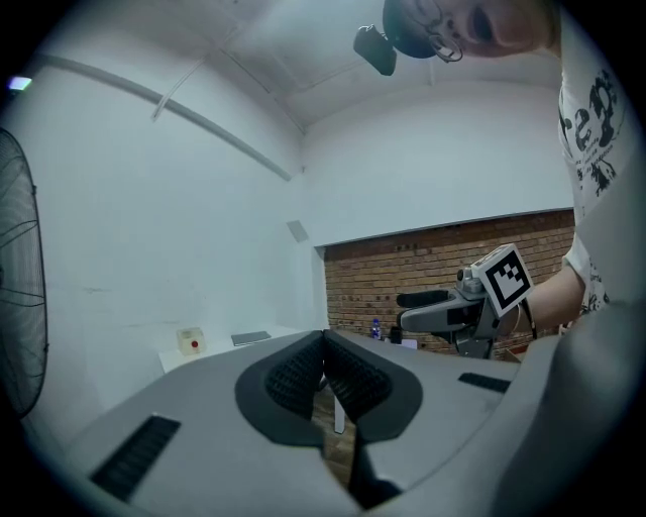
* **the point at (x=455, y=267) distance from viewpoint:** 1049 millimetres
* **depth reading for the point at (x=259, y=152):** 1135 millimetres
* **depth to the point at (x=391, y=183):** 1218 millimetres
